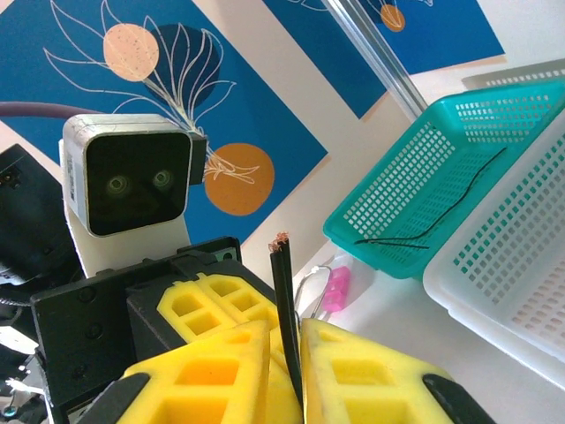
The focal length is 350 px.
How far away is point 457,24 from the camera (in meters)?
0.58

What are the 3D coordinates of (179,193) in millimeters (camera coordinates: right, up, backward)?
(-45, 8, -153)

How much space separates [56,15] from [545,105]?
816 millimetres

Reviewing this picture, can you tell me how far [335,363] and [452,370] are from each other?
0.42 meters

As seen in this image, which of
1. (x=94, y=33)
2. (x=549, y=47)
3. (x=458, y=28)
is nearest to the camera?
(x=549, y=47)

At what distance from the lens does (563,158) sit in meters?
0.41

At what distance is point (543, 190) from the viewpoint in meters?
0.40

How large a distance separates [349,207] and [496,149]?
27.3 cm

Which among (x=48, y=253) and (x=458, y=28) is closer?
(x=48, y=253)

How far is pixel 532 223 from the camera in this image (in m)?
0.40

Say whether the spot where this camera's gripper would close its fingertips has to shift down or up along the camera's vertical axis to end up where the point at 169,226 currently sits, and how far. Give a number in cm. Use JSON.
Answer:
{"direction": "up", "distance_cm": 2.7}

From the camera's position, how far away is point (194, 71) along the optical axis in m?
0.70

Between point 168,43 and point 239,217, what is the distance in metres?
0.39

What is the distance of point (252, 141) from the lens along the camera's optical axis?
30.08 inches

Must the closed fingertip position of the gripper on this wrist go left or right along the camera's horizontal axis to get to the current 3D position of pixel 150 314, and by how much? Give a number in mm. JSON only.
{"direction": "left", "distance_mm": 47}

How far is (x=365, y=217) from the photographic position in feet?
2.13

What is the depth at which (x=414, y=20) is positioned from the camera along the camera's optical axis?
2.123 ft

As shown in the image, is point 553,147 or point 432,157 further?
point 432,157

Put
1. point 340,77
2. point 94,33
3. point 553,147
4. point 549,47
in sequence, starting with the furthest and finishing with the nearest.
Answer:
1. point 340,77
2. point 94,33
3. point 549,47
4. point 553,147

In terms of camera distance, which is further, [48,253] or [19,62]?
[19,62]

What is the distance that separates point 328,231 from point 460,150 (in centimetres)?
30.6

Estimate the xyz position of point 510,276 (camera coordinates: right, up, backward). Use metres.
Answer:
(0.269, -0.075, -0.402)

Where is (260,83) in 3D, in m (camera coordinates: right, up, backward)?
(-0.043, 0.275, -0.742)

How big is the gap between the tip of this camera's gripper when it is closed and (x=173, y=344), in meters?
0.04

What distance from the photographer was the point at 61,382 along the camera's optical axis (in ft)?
0.42

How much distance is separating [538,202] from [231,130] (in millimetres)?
558

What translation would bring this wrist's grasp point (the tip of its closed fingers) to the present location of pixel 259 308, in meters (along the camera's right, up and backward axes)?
(-0.009, -0.003, -0.038)
